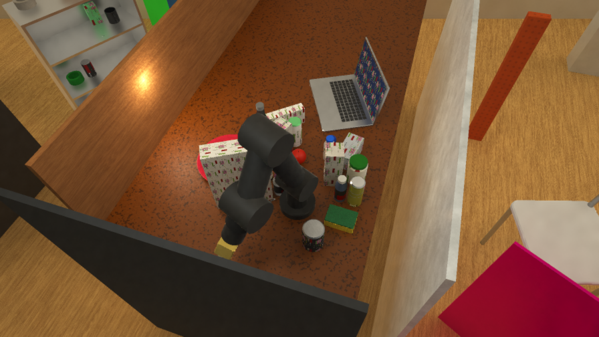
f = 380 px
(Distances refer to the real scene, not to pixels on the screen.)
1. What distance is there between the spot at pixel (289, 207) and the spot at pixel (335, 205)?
Approx. 18 cm.
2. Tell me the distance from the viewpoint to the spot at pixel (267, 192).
Approx. 140 cm.
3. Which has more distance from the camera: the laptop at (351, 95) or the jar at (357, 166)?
The laptop.
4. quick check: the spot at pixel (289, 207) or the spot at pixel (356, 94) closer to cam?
The spot at pixel (289, 207).
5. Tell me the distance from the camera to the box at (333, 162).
Approx. 136 cm.
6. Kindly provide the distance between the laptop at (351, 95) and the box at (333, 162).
Approx. 53 cm.
